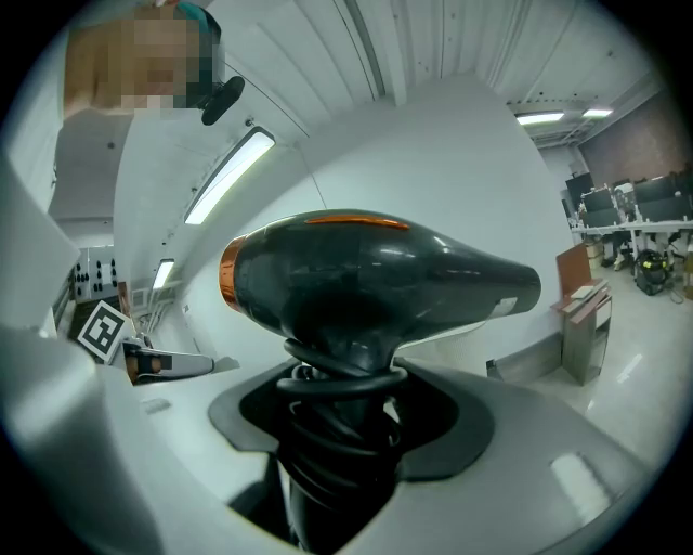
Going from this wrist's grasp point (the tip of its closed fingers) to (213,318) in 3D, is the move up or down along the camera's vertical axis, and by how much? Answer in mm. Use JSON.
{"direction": "down", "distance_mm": 650}

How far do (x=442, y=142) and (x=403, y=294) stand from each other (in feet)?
5.064

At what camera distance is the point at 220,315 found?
83.72 inches

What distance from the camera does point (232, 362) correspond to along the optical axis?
6.391 ft

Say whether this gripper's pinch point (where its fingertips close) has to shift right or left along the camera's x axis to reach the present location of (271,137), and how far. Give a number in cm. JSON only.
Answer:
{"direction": "left", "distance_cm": 49.8}

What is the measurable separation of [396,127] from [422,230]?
1585mm

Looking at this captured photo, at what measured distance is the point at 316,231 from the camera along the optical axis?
7.9 centimetres

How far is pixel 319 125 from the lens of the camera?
1.218 m

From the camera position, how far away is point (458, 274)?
2.92 inches

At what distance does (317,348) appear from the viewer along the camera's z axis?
0.287 ft

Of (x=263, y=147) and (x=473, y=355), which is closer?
(x=473, y=355)

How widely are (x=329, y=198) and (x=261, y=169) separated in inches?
36.81

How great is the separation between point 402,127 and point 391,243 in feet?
5.239

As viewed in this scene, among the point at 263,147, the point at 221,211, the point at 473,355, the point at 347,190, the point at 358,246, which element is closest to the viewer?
the point at 358,246

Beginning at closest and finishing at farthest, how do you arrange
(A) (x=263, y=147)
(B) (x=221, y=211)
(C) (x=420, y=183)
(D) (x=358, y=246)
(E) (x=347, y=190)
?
(D) (x=358, y=246)
(A) (x=263, y=147)
(C) (x=420, y=183)
(E) (x=347, y=190)
(B) (x=221, y=211)

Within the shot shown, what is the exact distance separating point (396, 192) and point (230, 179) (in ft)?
4.264

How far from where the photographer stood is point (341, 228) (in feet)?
0.253

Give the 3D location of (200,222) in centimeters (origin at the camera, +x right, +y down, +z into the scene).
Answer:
(-145.2, -52.6, 127.4)

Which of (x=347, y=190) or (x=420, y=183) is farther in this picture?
(x=347, y=190)

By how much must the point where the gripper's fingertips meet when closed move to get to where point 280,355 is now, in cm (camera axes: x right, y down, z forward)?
(-77.0, 89.2, 165.2)

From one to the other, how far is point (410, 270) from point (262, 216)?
6.174 feet

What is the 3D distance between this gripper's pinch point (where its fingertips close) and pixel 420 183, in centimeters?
134.1

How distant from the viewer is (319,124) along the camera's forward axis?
47.51 inches

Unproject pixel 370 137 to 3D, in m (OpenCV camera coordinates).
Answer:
(0.205, -1.162, 1.128)

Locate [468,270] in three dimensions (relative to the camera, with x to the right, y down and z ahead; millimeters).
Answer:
(64, -3, 75)

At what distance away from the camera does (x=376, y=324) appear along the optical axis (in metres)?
0.082

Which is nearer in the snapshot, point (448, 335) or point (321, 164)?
point (448, 335)
